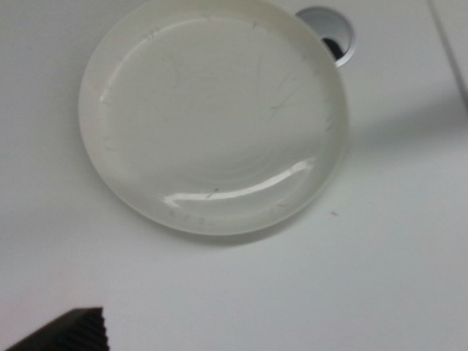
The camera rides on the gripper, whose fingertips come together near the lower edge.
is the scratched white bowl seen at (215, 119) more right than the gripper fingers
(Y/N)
N.

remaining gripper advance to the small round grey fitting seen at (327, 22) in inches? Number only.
14.7

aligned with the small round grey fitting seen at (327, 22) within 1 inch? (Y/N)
N.

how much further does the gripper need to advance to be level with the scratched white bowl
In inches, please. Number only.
11.9

